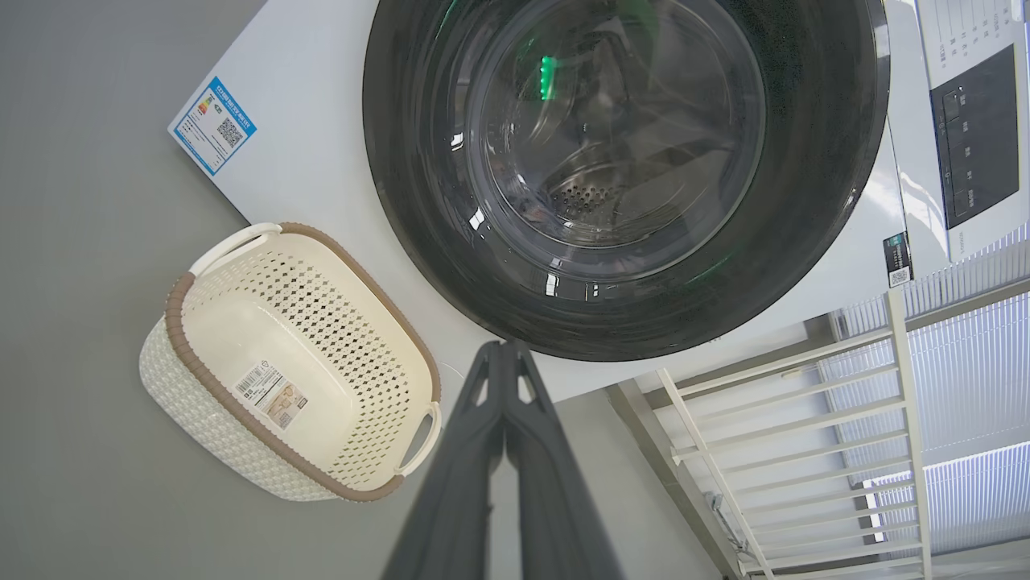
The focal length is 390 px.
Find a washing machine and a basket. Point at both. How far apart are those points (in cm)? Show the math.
Washing machine: pixel (620, 180), depth ~ 41.3 cm
Basket: pixel (287, 367), depth ~ 47.8 cm
Gap across the image ~ 44.7 cm
Depth gap = 47.8 - 41.3 = 6.5 cm
Distance = sqrt(gap across the image**2 + depth gap**2) = sqrt(44.7**2 + 6.5**2) = 45.2 cm
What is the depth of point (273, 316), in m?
0.488
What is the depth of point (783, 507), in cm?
158.6
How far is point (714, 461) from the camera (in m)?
1.560
